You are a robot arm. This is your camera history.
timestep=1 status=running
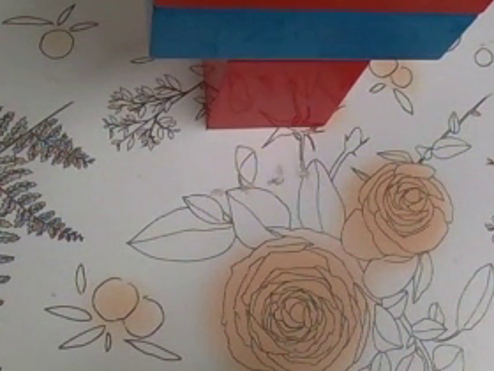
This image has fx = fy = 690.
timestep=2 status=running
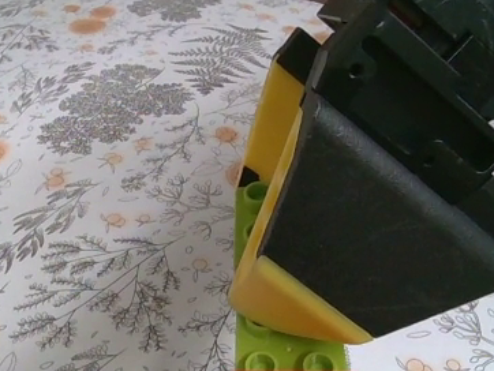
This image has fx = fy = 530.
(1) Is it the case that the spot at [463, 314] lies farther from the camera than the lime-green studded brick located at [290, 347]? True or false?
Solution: True.
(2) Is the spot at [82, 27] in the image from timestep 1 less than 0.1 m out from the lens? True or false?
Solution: False.
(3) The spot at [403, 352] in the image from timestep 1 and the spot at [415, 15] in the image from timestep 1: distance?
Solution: About 0.086 m.
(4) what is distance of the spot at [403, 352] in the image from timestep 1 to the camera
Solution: I'd say 0.171 m.
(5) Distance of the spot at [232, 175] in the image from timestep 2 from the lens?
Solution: About 0.394 m from the camera.
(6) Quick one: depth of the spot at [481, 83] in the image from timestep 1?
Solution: 0.199 m, roughly.
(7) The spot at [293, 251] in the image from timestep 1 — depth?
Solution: Roughly 0.175 m.
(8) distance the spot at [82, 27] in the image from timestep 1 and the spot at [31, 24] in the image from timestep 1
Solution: Approximately 0.012 m.
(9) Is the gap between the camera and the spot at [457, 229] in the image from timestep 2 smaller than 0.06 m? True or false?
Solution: False.
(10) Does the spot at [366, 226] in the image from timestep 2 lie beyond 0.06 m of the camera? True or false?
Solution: True.
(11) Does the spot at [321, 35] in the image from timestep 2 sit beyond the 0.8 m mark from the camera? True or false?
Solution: False.
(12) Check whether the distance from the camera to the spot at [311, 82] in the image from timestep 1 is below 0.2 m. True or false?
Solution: True.
